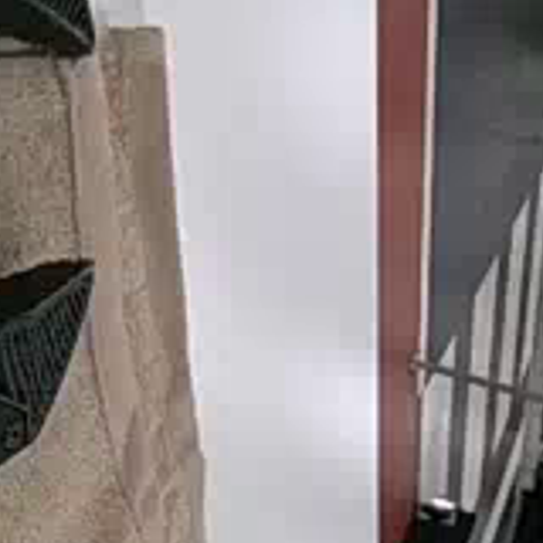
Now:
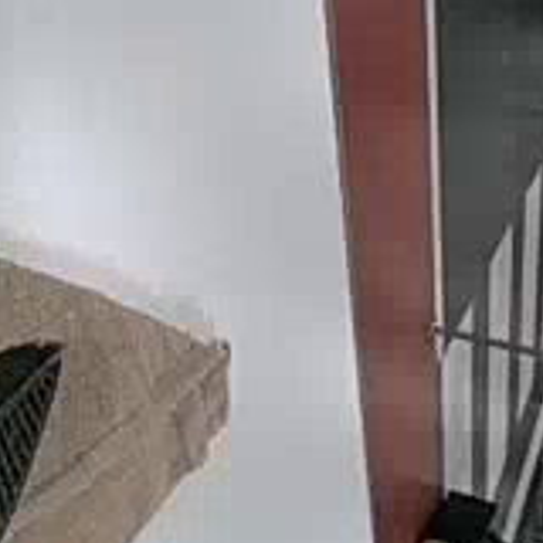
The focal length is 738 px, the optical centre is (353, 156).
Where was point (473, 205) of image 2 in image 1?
[462, 233]
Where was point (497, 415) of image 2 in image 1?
[473, 442]
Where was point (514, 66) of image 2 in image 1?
[509, 93]
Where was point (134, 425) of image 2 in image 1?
out of view
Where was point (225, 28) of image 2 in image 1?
[273, 133]
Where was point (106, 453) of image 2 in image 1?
out of view
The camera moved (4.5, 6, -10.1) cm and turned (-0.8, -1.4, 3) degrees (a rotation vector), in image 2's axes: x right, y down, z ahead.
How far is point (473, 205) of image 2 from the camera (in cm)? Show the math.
In image 1: (462, 233)
Lens distortion: small
With the camera's turn undone = (462, 233) rotated by (0.8, 1.4, -3) degrees = (484, 217)
Shift in y = 217 - 205 = 12 px
Pixels from centre = 217 - 156 = 61 px
Depth = (focal length * move down - pixels from centre * move ahead) / shift = (738 * 6 - 61 * (-10.1)) / 12 = (4428 - (-616.1)) / 12 = 5044.1 / 12 = 420.3 cm
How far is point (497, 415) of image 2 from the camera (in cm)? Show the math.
In image 1: (473, 442)
Lens distortion: small
With the camera's turn undone = (473, 442) rotated by (0.8, 1.4, -3) degrees = (505, 424)
Shift in y = 424 - 415 = 9 px, too small to triangulate
Depth by eye ≈ 541.5 cm
